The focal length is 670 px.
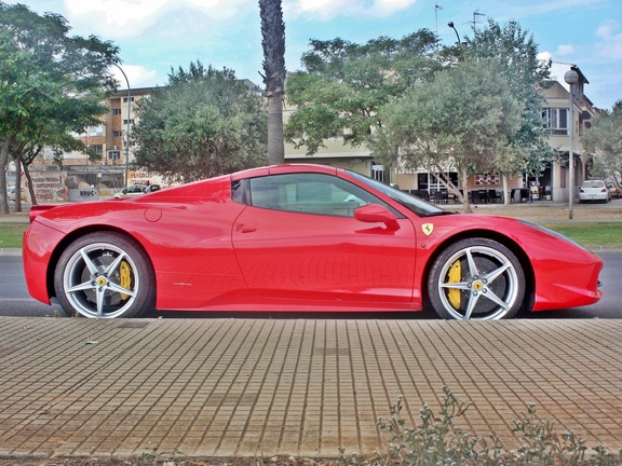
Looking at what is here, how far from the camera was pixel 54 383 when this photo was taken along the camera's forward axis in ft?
12.5

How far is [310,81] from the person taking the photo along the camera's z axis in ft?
148

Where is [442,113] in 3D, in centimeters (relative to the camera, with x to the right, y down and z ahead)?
(478, -435, 2454)

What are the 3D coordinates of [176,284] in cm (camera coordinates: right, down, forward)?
(-113, 43, 565)

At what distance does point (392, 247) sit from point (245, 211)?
1.28 meters

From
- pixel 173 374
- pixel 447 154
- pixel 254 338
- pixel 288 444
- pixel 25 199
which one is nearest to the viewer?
pixel 288 444

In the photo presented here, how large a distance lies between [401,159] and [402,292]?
2159 cm

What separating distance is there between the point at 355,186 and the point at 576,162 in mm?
53641

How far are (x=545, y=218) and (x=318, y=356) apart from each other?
74.3 ft

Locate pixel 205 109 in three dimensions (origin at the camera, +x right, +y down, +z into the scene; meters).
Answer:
(-4.89, -5.74, 31.32)

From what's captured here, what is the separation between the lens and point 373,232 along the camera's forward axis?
550 cm

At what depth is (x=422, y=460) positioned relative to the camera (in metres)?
2.49

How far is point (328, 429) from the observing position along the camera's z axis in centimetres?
304

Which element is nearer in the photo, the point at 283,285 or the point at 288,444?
the point at 288,444

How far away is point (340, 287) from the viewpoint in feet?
18.1

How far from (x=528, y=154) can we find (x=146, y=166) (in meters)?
18.7

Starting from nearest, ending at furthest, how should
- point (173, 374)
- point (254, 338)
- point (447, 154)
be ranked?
point (173, 374) → point (254, 338) → point (447, 154)

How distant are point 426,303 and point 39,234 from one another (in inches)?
133

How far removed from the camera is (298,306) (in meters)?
5.59

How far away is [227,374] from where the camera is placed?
12.9 ft

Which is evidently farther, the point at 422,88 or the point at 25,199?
the point at 25,199

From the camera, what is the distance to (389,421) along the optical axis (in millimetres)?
2912
